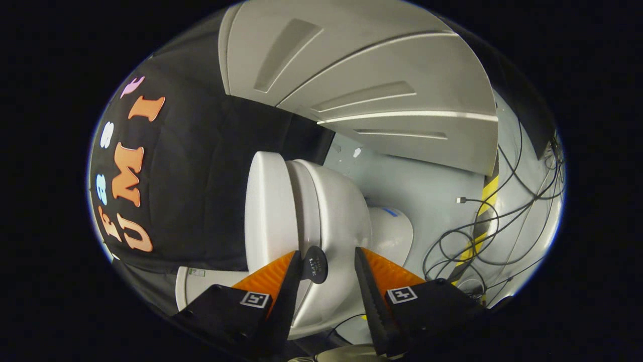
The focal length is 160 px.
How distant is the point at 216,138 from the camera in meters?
0.583

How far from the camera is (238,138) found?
63.9cm

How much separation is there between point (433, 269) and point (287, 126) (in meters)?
0.851

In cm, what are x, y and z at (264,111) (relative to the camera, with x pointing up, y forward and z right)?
(40.7, 65.6, -28.5)

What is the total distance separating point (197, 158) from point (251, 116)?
330 millimetres

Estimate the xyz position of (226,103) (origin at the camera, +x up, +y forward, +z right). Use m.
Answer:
(0.435, 0.543, -0.447)

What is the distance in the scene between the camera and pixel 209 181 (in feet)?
2.060

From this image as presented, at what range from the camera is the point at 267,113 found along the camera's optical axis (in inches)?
26.15

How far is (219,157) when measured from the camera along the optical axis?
62.1cm

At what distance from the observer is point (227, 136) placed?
0.608m

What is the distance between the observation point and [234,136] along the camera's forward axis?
2.060 ft

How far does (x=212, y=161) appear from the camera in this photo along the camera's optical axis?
0.608m
